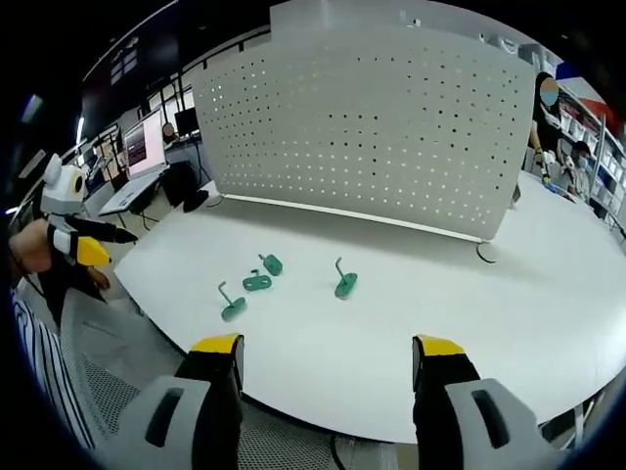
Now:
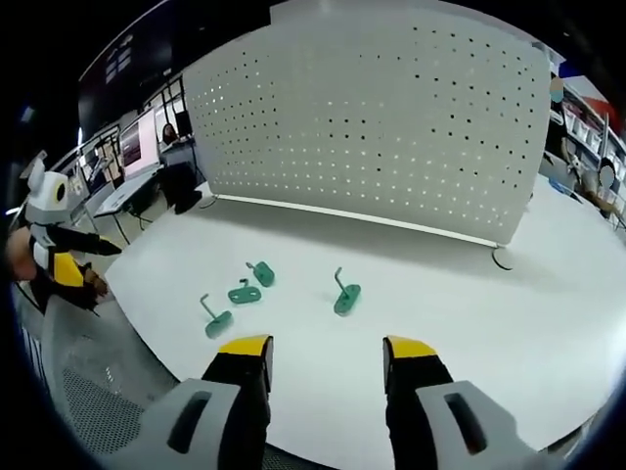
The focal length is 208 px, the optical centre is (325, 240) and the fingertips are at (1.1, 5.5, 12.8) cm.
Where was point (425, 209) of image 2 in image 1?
[415, 208]
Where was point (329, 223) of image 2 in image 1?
[328, 221]
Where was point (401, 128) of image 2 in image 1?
[394, 137]
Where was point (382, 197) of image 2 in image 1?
[377, 197]
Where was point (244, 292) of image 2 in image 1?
[256, 280]
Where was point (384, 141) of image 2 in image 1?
[379, 148]
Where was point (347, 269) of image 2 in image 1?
[346, 260]
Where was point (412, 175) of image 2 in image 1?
[403, 178]
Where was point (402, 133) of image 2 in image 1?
[394, 141]
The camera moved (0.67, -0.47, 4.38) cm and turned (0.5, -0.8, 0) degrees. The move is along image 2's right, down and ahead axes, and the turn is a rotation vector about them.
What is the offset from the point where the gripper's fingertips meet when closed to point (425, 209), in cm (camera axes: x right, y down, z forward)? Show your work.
Same point in image 1: (415, 208)
Lens distortion: small
With the camera's turn undone = (415, 208) rotated by (-0.5, 0.8, 0) degrees = (418, 210)
Shift in x = 418 - 425 = -7 px, too small to triangulate
Estimated depth ~ 31.6 cm
Right of the camera ~ 16.8 cm
Down from the camera ~ -5.3 cm
From the fingertips = (right, down, depth) - fingertips = (16.8, -5.3, 31.6) - (1.1, 5.5, 12.8) = (15.7, -10.8, 18.8) cm
Between the fingers? no
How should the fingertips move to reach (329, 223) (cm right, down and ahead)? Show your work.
Same point in image 1: (328, 221)
Lens distortion: small
With the camera's turn undone = (328, 221) rotated by (-0.5, 0.8, 0) degrees = (331, 223)
Shift in x = 331 - 329 = 2 px, too small to triangulate
Estimated depth ~ 37.8 cm
Right of the camera = (x - centre x) * depth / focal length = (329 - 325) * 37.8 / 208 = 0.7 cm
Down from the camera = (y - centre y) * depth / focal length = (223 - 240) * 37.8 / 208 = -3.1 cm
From the fingertips = (right, down, depth) - fingertips = (0.7, -3.1, 37.8) - (1.1, 5.5, 12.8) = (-0.4, -8.6, 25.0) cm
Between the fingers? no
